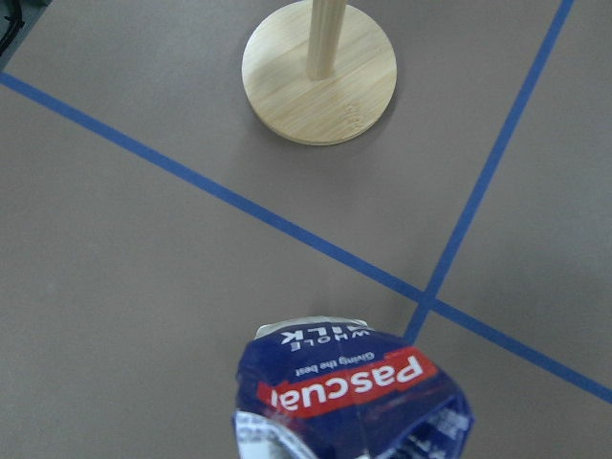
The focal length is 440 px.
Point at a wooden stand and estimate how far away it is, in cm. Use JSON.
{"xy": [319, 67], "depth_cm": 34.2}
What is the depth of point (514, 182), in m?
0.37
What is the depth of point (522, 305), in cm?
35.1
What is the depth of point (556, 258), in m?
0.36
